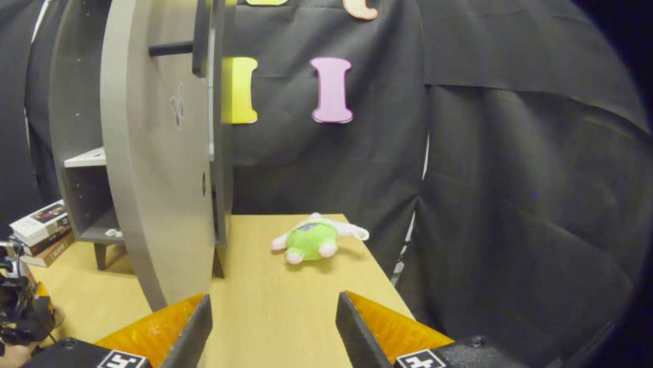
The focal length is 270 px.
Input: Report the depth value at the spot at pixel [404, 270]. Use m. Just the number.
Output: 1.337
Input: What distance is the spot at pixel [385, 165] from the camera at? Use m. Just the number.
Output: 1.136
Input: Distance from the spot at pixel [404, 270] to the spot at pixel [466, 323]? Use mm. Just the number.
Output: 533
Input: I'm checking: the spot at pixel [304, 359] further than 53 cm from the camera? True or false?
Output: false
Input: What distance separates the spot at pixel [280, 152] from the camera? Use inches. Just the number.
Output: 40.4
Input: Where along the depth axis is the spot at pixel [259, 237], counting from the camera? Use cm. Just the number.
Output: 77.2
